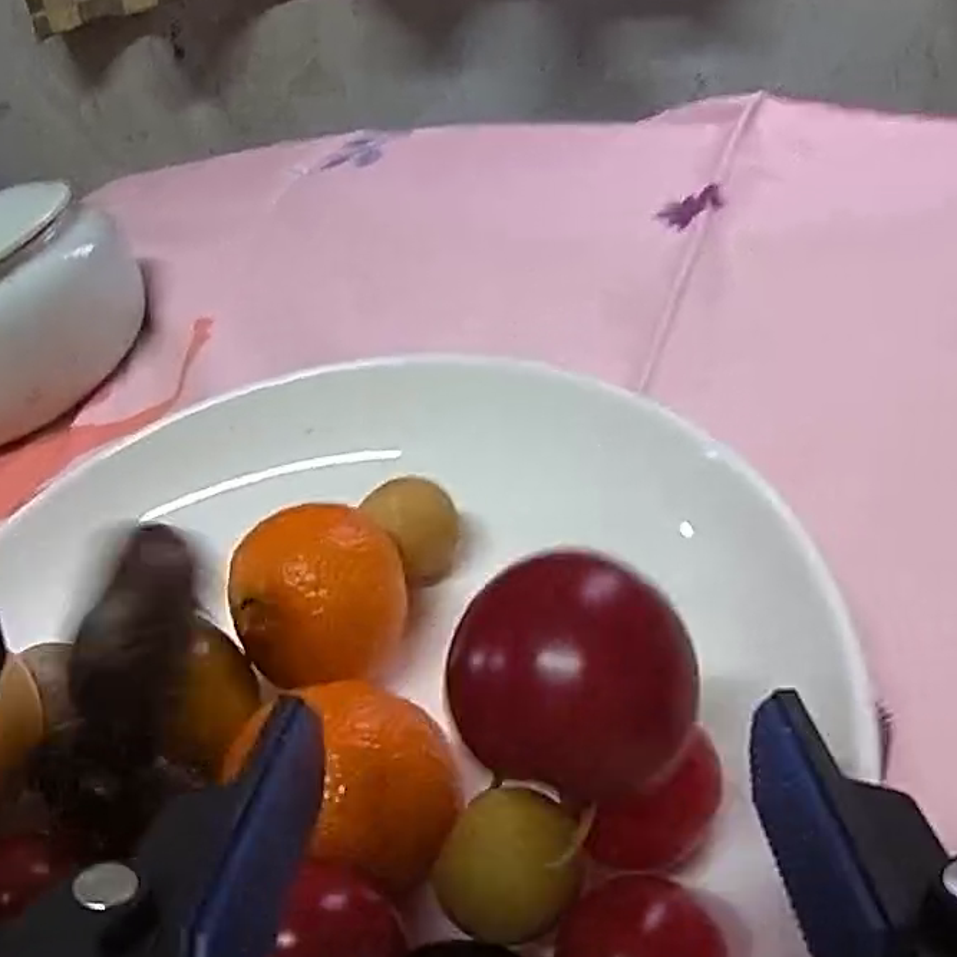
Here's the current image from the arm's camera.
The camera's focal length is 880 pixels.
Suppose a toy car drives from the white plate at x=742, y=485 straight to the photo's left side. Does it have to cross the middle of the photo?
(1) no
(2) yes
2
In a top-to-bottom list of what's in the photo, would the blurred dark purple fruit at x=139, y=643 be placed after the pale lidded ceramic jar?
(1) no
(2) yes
2
